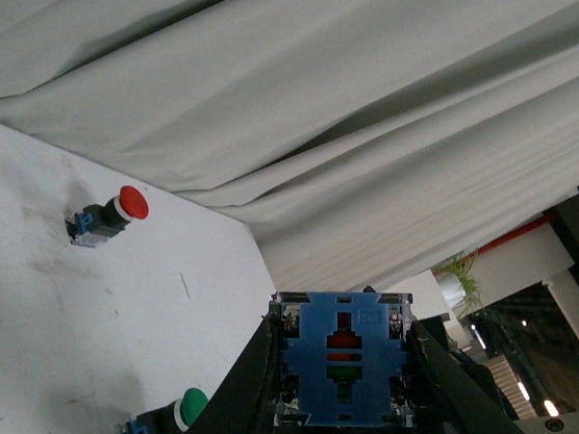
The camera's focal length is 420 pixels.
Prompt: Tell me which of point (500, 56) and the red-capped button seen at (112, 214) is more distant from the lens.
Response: point (500, 56)

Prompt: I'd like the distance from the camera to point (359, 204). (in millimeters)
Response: 949 mm

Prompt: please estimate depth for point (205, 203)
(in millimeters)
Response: 776 mm

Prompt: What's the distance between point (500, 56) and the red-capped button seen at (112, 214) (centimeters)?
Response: 57.9 cm

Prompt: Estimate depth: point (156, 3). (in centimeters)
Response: 33.5 cm

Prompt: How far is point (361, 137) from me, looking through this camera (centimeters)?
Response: 67.7 cm

